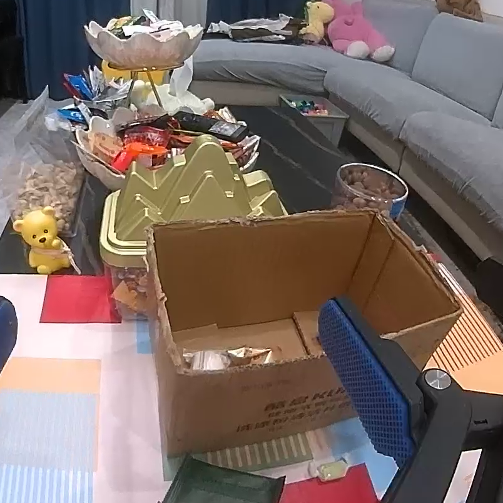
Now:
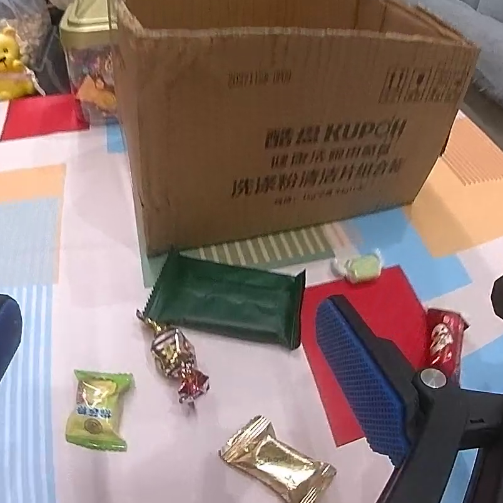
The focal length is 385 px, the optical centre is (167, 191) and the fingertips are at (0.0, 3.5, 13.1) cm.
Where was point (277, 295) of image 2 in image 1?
[261, 494]
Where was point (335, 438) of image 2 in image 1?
out of view
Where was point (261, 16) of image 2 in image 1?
[279, 253]
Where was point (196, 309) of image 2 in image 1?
[201, 502]
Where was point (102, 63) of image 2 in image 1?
[137, 277]
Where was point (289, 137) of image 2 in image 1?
[283, 404]
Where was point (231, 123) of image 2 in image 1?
[240, 405]
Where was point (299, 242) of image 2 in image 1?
[286, 447]
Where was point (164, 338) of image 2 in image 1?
out of view
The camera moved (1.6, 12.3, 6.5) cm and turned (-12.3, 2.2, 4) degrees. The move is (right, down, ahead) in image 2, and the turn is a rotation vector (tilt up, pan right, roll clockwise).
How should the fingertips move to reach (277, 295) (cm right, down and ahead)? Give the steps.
Match in image 1: (261, 494)
Lens distortion: too large to triangulate
Depth by eye ≈ 21.9 cm
Right of the camera ≈ 6.6 cm
Down from the camera ≈ 6.3 cm
From the fingertips = (right, down, depth) − fingertips = (6.6, 6.3, 21.9) − (0.0, 3.5, 13.1) = (6.6, 2.8, 8.8) cm
Between the fingers? no
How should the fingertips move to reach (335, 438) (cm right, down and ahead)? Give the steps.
Match in image 1: out of view, so can't triangulate
Depth by eye ≈ 16.0 cm
Right of the camera ≈ 8.9 cm
Down from the camera ≈ 13.2 cm
From the fingertips = (right, down, depth) − fingertips = (8.9, 13.2, 16.0) − (0.0, 3.5, 13.1) = (8.9, 9.7, 2.9) cm
Between the fingers? no
